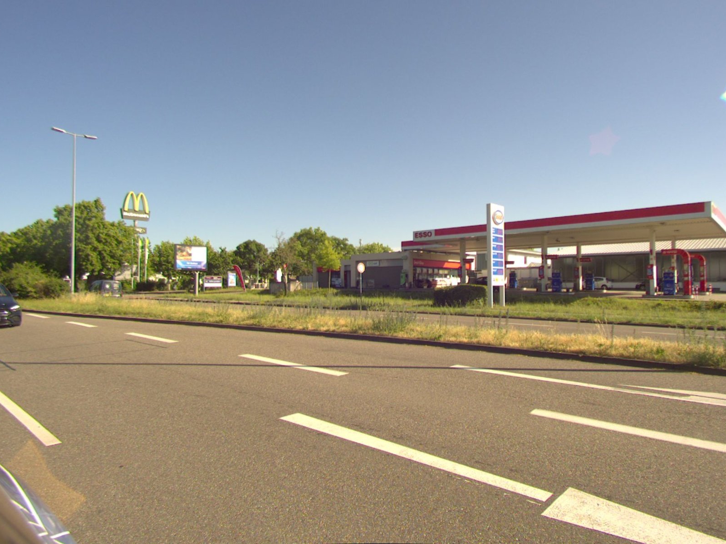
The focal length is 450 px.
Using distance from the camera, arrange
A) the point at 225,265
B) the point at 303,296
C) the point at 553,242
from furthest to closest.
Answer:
the point at 225,265
the point at 303,296
the point at 553,242

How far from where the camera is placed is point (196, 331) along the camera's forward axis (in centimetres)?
1385

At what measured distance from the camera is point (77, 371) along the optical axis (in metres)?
7.76

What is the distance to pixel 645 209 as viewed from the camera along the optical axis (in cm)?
2934

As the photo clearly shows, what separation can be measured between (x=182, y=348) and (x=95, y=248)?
8211 centimetres

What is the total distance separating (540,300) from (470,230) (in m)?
9.70

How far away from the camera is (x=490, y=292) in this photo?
27.8 metres

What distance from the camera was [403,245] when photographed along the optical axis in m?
52.0

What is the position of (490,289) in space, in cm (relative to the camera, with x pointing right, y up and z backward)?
(793, -109, -2777)

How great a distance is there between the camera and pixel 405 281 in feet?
166

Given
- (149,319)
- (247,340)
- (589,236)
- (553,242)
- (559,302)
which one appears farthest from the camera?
(553,242)

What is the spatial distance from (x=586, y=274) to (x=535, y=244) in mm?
5632

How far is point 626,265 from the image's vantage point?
50.6 meters

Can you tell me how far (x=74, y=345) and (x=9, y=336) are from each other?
407 centimetres

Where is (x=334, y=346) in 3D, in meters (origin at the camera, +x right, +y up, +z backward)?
(-0.64, -1.65, -10.41)

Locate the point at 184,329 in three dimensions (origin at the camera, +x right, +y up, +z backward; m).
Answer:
(-5.64, -1.78, -14.65)

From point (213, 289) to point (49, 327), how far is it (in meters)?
51.5

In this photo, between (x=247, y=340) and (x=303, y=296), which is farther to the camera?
(x=303, y=296)

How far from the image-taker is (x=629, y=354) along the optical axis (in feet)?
24.8

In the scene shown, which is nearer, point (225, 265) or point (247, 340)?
point (247, 340)

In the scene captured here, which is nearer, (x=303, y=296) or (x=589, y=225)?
(x=589, y=225)

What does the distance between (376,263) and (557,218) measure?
25.6m

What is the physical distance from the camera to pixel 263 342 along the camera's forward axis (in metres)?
11.2
